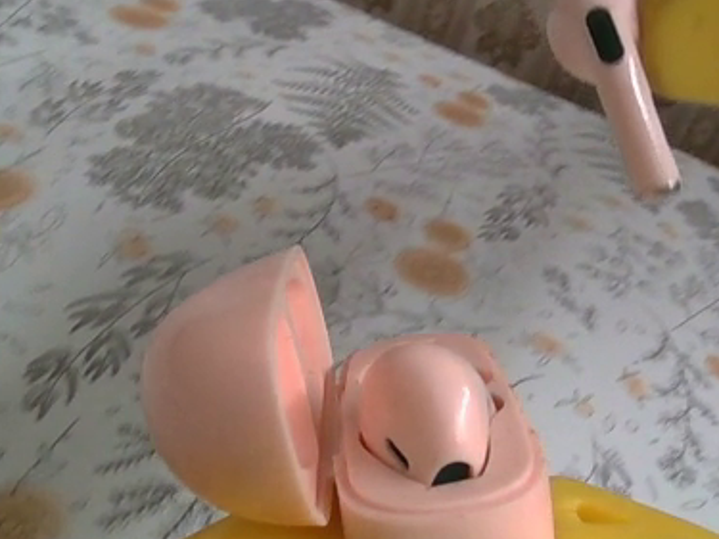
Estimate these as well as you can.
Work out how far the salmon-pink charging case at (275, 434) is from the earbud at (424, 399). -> 1.4 centimetres
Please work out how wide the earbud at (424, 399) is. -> 1.3 centimetres
